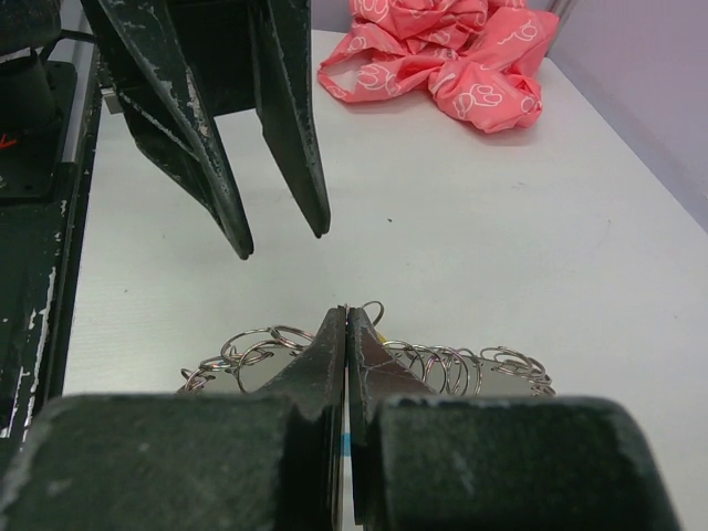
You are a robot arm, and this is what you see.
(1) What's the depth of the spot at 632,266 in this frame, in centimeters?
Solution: 47.0
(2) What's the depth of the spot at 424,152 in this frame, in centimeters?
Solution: 51.0
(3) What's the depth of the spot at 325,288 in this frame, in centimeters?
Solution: 36.2
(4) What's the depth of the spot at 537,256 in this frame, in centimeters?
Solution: 44.5
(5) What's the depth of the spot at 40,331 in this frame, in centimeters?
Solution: 28.6
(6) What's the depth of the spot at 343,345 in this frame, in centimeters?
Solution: 10.8
